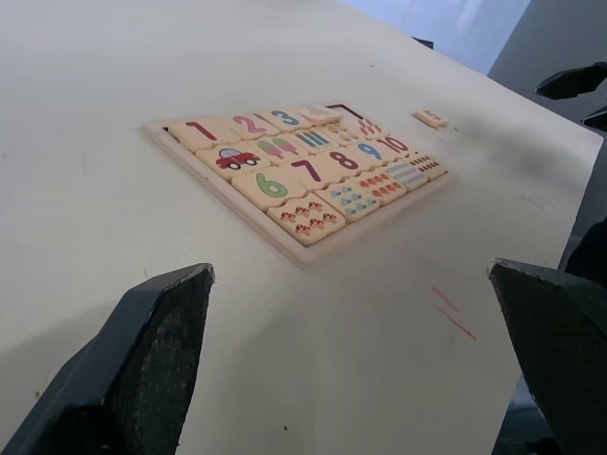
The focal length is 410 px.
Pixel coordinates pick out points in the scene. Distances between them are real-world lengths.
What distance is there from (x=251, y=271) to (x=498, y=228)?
0.638 ft

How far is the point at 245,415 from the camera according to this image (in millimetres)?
121

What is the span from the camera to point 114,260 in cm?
14.8

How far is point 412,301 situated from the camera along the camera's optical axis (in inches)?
7.45

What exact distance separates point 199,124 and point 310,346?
0.500 ft

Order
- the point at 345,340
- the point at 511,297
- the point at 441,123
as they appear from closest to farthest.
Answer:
the point at 511,297
the point at 345,340
the point at 441,123

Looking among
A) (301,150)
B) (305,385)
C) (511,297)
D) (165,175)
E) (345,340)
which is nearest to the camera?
(511,297)

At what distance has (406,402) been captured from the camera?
144 millimetres

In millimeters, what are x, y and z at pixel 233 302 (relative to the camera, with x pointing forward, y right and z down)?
(152, -26, 28)

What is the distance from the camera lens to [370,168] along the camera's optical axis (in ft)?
0.913

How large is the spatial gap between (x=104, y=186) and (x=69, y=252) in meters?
0.042

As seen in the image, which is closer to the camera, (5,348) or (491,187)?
(5,348)

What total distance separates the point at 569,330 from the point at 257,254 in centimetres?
12.6

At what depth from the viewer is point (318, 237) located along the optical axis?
0.198 metres

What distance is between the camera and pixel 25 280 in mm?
130

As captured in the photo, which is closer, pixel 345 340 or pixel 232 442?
pixel 232 442

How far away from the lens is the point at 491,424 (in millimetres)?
150

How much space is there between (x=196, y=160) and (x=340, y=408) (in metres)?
0.142

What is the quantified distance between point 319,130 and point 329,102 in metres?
0.074

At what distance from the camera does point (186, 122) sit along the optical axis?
0.238 metres

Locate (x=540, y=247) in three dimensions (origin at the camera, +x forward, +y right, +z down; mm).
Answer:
(280, 165, 14)

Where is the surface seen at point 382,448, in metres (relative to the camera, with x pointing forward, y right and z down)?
(0.127, 0.025, 0.070)
